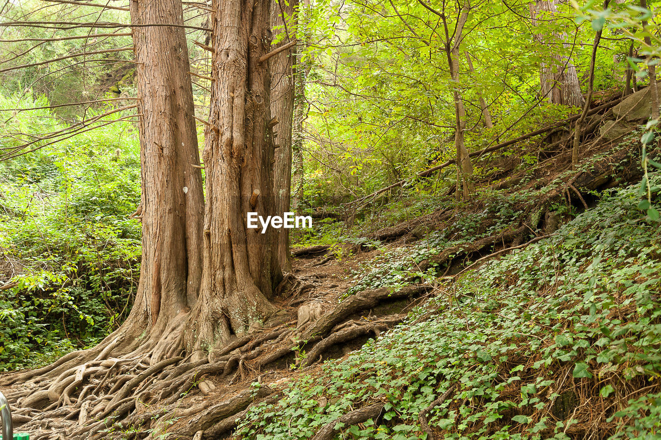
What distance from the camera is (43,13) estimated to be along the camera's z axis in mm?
10312

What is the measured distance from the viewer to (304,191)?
1188cm

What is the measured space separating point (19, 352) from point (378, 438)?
288 inches

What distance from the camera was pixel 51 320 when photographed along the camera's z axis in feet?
27.9

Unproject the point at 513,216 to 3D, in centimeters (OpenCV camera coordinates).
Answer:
(262, -5, 605)

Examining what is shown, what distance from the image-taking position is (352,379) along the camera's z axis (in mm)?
3777

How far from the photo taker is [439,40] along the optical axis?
21.9ft

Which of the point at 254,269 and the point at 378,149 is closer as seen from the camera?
the point at 254,269

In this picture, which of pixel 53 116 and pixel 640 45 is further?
pixel 53 116

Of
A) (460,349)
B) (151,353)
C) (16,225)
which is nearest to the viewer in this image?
(460,349)

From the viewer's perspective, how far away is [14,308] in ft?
25.6

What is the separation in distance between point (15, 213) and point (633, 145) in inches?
423

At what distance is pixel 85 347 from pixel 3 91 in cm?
1441

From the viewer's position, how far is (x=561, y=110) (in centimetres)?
716

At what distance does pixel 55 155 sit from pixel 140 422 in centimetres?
879

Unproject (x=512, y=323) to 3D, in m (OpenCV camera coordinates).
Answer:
(1.48, 0.84, 3.41)

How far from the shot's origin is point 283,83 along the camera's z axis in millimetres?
8633

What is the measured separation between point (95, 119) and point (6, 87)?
14.6m

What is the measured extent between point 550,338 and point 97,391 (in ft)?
17.7

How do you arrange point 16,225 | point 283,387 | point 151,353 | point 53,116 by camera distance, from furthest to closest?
point 53,116 → point 16,225 → point 151,353 → point 283,387

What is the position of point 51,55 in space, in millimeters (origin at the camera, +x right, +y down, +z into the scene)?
(-9506, -5630, 14359)

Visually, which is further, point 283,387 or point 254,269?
point 254,269

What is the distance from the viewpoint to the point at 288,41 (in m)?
7.56
